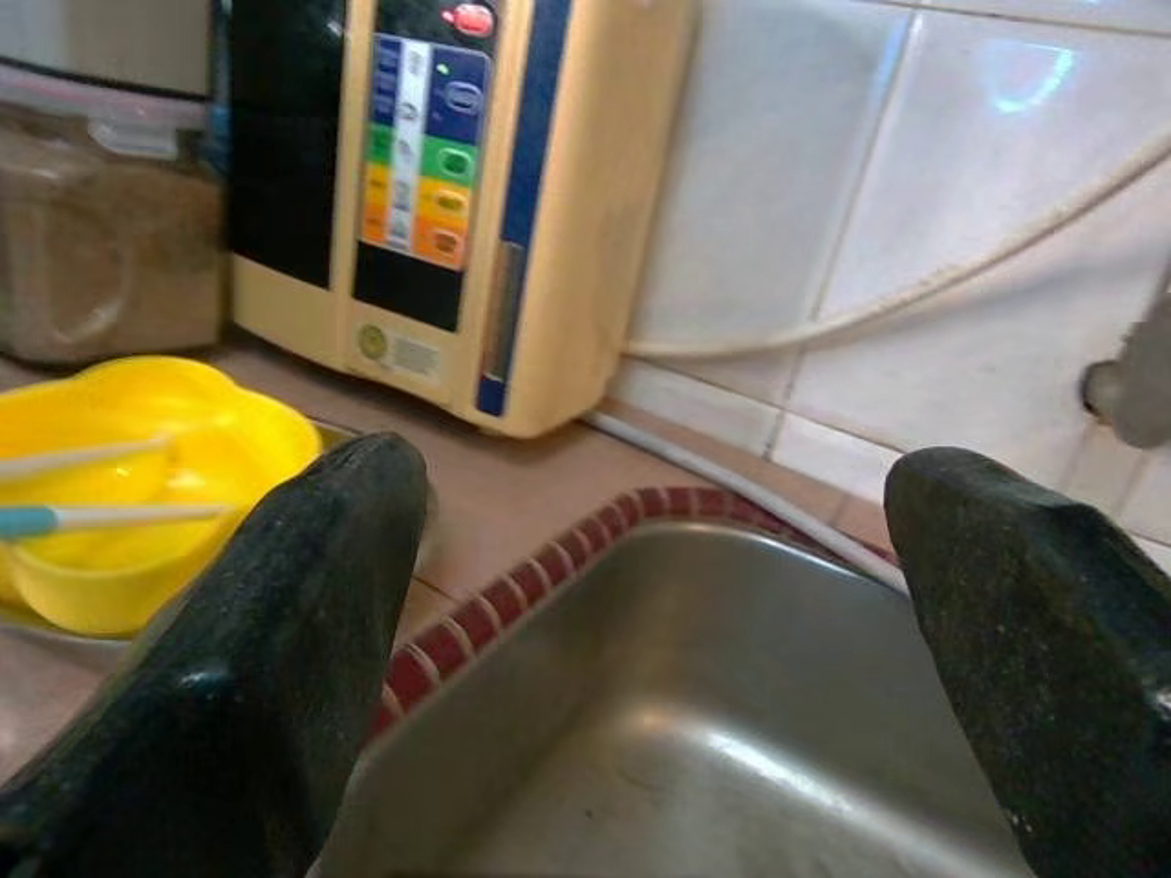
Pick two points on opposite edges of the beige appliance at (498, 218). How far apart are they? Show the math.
Physical size: about 24.2 cm
Opposite edges: (231, 218), (650, 218)
Size in pixels = 650 - 231 = 419 px
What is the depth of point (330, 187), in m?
0.38
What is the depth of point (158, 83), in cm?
38.4
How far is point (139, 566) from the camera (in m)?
0.17
